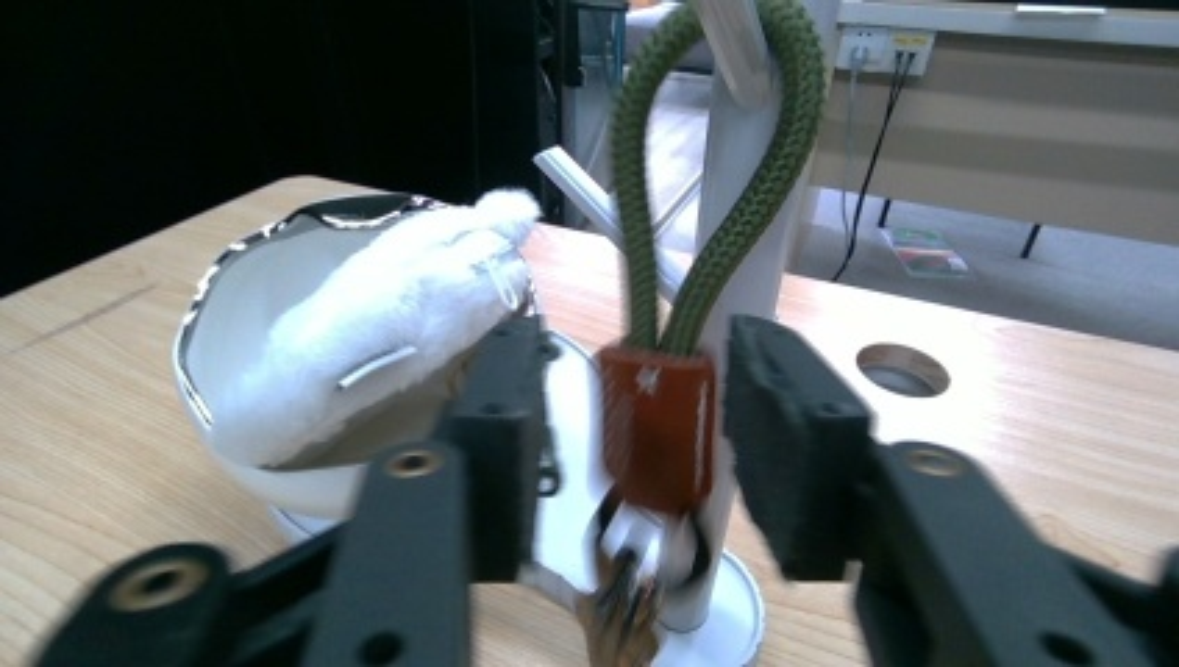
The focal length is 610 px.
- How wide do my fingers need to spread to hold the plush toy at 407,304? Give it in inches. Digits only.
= 1.6
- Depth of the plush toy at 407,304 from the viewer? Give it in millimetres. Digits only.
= 175
